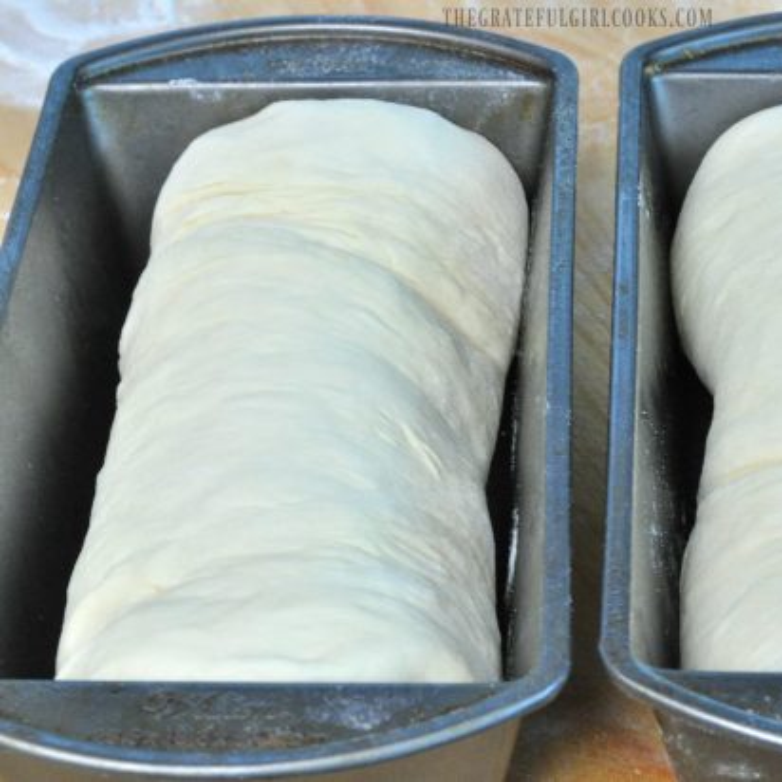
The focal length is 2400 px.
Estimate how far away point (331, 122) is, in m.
0.711
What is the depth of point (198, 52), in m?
0.732
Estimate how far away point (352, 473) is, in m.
0.611
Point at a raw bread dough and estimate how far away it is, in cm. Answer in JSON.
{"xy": [308, 409], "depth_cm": 62.2}
